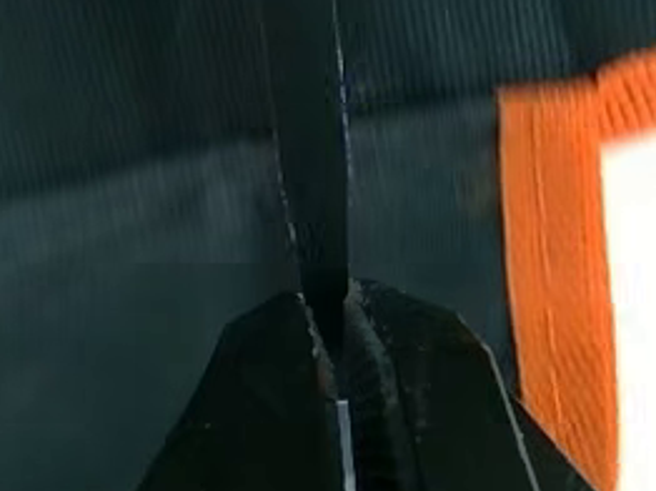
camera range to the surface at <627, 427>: 12.0cm
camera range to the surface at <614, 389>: 11.9cm
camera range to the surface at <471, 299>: 11.8cm
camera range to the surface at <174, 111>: 11.4cm
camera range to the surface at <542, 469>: 7.0cm
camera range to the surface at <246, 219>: 11.5cm
